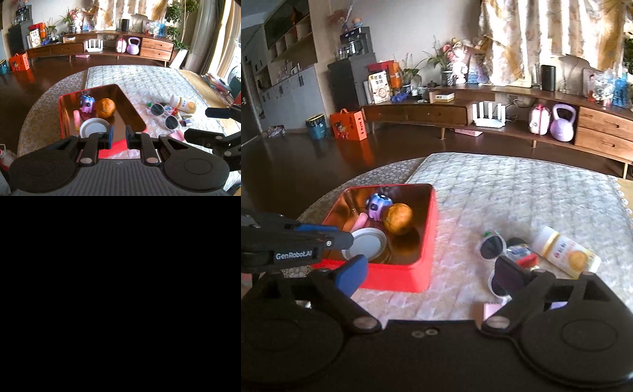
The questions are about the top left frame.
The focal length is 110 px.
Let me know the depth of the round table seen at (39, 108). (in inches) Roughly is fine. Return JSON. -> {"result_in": 13}
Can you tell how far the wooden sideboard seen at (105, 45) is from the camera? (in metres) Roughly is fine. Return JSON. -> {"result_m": 1.75}
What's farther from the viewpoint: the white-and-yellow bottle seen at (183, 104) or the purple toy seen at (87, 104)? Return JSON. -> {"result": "white-and-yellow bottle"}
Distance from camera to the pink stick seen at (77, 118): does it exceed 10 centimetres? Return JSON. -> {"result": true}
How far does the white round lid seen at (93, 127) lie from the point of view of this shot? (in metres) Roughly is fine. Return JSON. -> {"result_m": 0.27}
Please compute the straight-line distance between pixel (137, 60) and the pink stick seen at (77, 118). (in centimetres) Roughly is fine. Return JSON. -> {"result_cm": 176}
